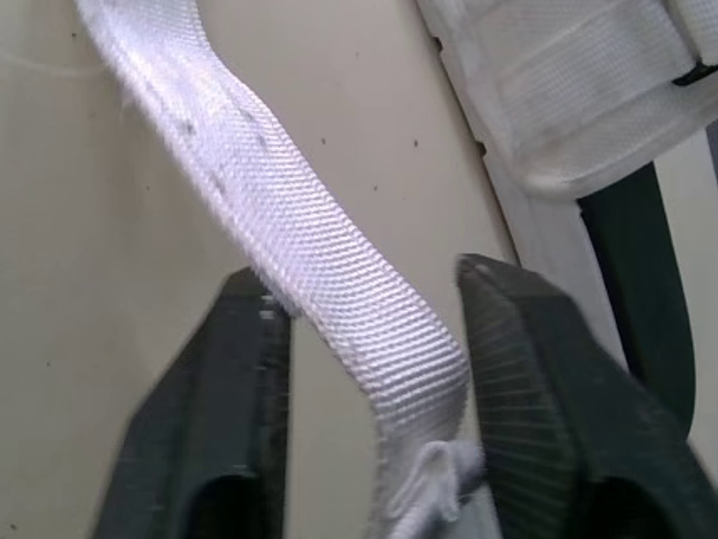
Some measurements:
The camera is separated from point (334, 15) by 0.156 m.
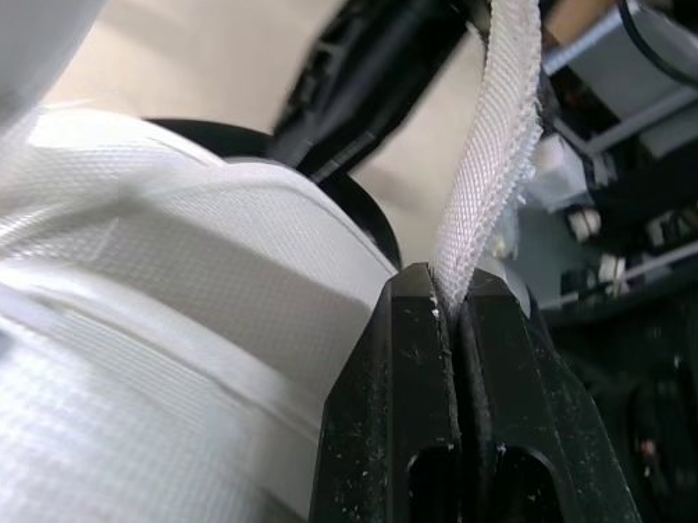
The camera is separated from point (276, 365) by 0.091 m.
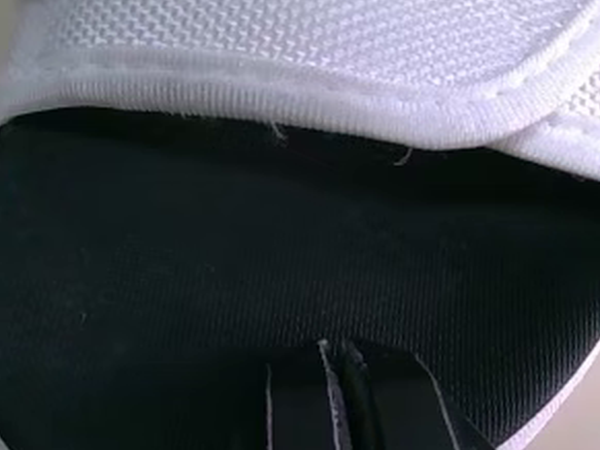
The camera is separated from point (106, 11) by 0.095 m.
